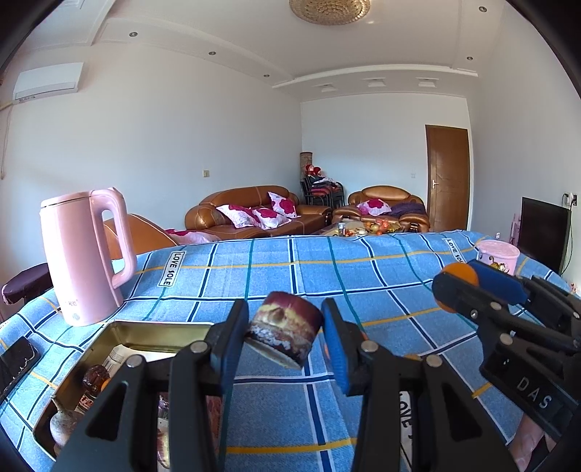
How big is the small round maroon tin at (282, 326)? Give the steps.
Actual size ~ 3.0 cm
Endpoints: (255, 313), (312, 342)
Size in pixels = sqrt((312 - 255)**2 + (342 - 313)**2) = 64 px
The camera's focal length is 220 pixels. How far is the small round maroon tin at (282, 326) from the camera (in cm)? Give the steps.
Distance = focal length * actual size / size in pixels = 220 * 3.0 / 64 = 10.3 cm
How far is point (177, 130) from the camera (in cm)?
213.2
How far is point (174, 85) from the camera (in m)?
1.908
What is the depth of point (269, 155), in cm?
358.9
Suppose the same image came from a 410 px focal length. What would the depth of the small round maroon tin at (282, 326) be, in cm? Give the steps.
Distance = focal length * actual size / size in pixels = 410 * 3.0 / 64 = 19.2 cm
